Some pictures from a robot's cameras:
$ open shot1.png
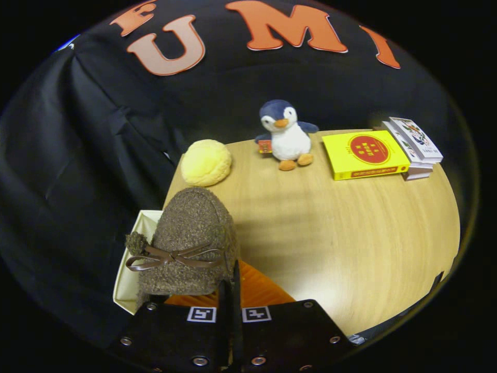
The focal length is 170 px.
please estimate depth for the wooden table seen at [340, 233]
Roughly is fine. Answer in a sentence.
I'd say 14 in.
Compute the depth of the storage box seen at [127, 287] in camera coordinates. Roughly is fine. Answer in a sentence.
I'd estimate 9 in.
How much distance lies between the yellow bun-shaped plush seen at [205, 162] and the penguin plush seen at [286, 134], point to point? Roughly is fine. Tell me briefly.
Looks like 10 in.
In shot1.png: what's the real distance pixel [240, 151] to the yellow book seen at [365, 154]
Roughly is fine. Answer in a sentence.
It's about 17 in.
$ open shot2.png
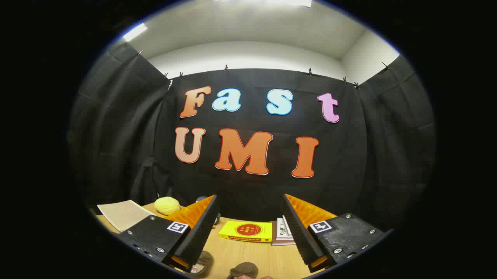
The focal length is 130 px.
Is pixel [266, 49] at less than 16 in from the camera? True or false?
false
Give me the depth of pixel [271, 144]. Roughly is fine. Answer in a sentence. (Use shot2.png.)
Its depth is about 34 in.
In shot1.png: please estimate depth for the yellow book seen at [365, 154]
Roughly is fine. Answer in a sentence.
The depth is 16 in.
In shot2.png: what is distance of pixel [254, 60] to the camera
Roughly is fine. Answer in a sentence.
That's 39 in.
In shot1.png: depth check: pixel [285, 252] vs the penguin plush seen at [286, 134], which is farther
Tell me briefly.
the penguin plush seen at [286, 134]
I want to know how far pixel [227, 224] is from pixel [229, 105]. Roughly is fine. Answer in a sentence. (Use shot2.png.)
It's about 36 in.
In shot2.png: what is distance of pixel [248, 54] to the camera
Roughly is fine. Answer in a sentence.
The depth is 39 in.
